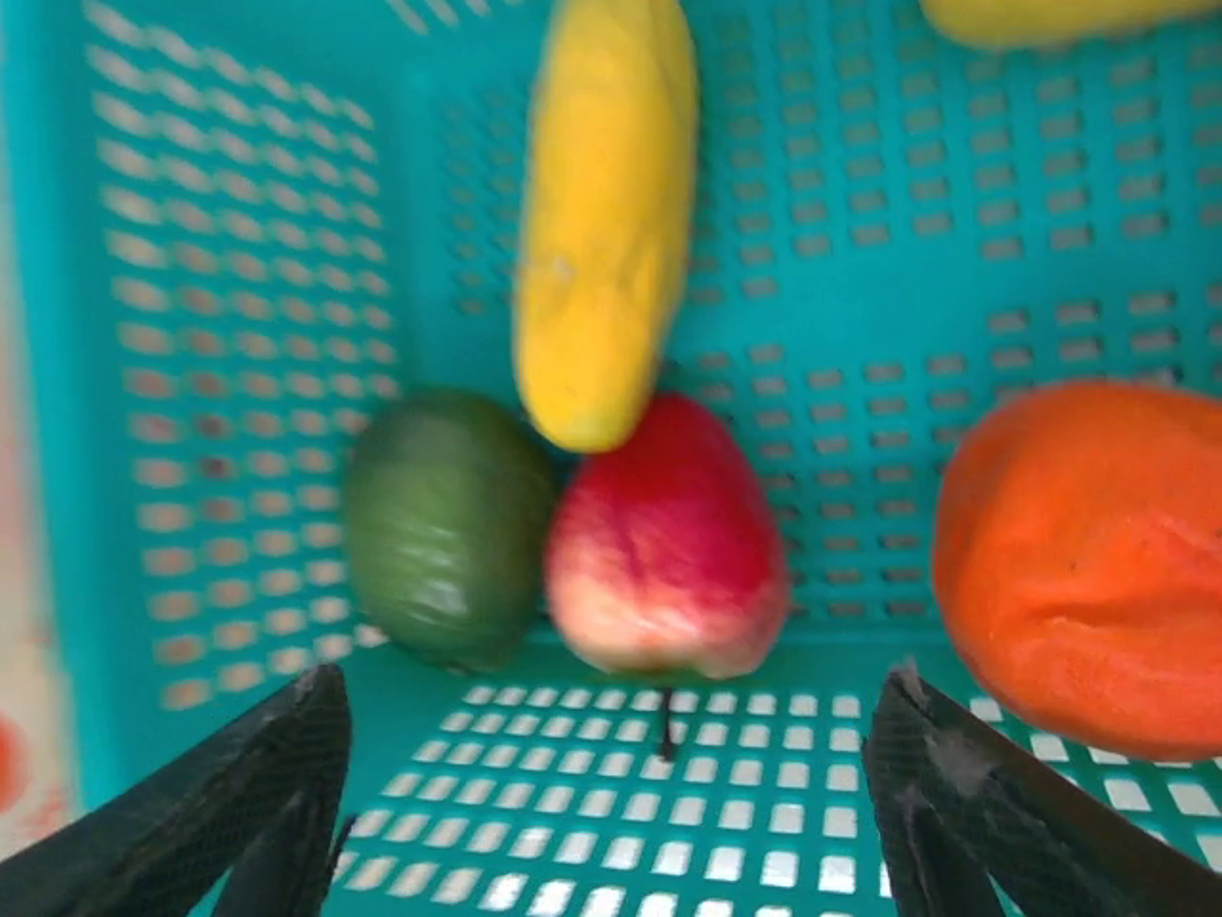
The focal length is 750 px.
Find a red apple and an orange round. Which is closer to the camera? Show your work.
Red apple: at (665, 543), depth ≈ 17.5 cm
Orange round: at (1089, 553), depth ≈ 12.9 cm
Comparison: 12.9 < 17.5
Answer: orange round
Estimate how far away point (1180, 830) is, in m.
0.14
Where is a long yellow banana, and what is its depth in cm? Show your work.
Location: (602, 211)
Endpoints: (524, 217), (689, 232)
Span in pixels = √((689 − 524)² + (232 − 217)²) = 166 px
True span ≈ 4.2 cm
Distance from the camera = focal length × true span / span in pixels = 750 × 4.2 / 166 = 19.0 cm
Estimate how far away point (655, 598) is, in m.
0.17
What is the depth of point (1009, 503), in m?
0.14
